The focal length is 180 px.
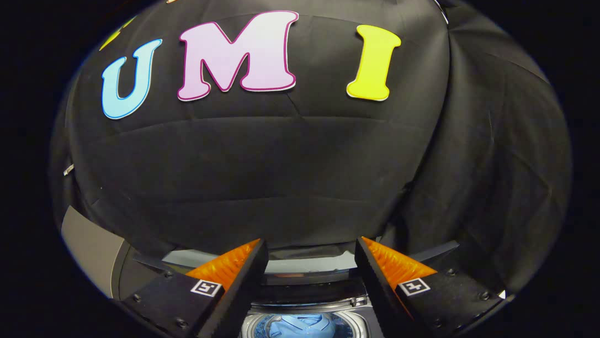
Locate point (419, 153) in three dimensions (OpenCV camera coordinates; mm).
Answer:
(480, -75, 617)

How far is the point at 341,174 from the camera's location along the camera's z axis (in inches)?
25.12

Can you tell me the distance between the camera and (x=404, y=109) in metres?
0.512

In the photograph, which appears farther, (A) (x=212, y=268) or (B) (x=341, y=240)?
(B) (x=341, y=240)

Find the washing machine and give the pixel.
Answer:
(94,250)

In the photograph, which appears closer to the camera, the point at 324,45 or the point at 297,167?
the point at 324,45

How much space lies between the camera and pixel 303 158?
587 millimetres

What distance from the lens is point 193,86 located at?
411mm

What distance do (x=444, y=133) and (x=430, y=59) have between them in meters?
0.332

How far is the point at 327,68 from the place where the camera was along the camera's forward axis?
17.01 inches

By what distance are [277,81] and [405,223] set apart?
2.856ft

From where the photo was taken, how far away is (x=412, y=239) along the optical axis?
684 millimetres

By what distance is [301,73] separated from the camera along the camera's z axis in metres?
0.437

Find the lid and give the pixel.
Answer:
(309, 265)

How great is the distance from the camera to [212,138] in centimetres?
51.4

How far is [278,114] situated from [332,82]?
0.622ft

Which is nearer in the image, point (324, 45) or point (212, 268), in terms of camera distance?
point (212, 268)

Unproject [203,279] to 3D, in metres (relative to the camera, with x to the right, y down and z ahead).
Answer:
(-0.059, 0.074, 0.076)

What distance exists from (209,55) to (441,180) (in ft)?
3.057
